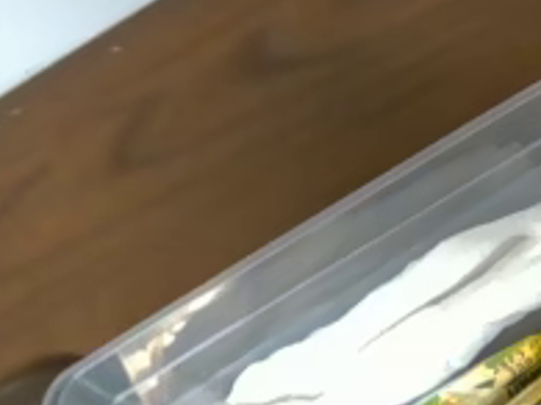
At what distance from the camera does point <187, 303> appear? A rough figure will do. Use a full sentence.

The camera is separated from point <187, 303> by 37 centimetres.

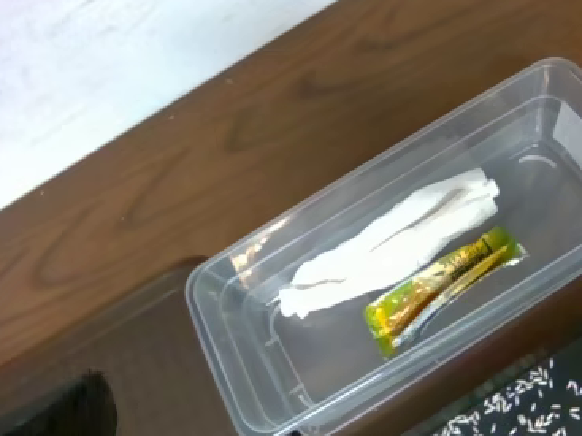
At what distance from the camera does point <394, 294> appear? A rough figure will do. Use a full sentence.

The camera is separated from point <394, 294> by 40 centimetres.

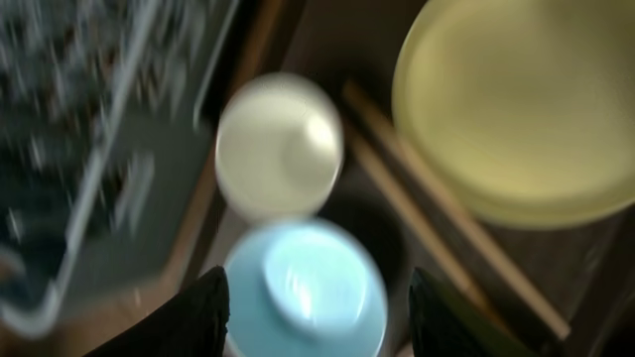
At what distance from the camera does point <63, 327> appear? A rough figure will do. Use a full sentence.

The camera is separated from point <63, 327> by 33 centimetres.

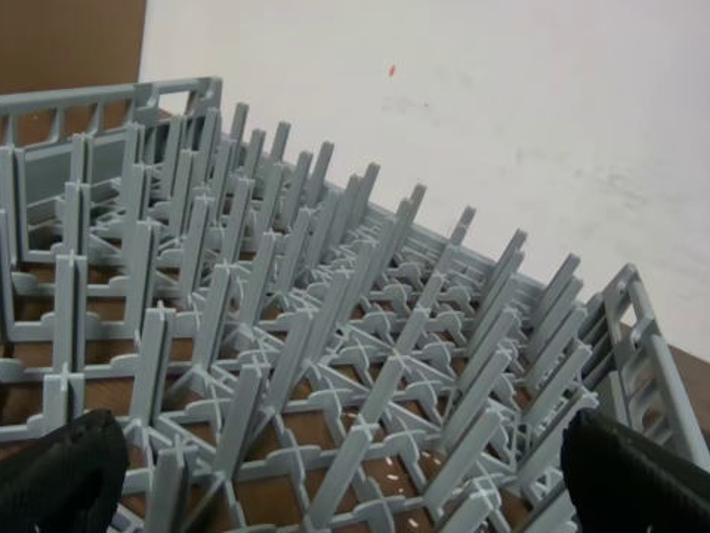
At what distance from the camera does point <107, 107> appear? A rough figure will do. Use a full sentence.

The camera is separated from point <107, 107> by 42 centimetres.

